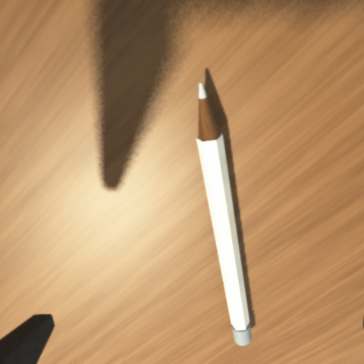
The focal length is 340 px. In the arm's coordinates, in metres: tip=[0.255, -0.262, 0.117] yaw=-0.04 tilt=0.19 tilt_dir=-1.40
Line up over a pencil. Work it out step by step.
Pencil: at (223, 217)
Going straight down, the gripper lands at: (210, 233)
Offset right in the image ≈ 0.006 m
Offset up in the image ≈ 0.012 m
Image right, in the arm's axes = (cos(yaw), sin(yaw)) = (cos(-0.04), sin(-0.04)) = (0.999, -0.040)
Image up, in the arm's axes = (-sin(yaw), cos(yaw)) = (0.040, 0.999)
Move = offset right · image right + offset up · image up = 0.006 · (0.999, -0.040) + 0.012 · (0.040, 0.999) = (0.006, 0.012) m
Goal = tip + move = (0.255, -0.262) + (0.006, 0.012) = (0.261, -0.250) m
Distance to move = √(0.006² + 0.012²) = 0.013 m
Lined up before moving (within 0.02 m)? 0.013 < 0.02, so yes
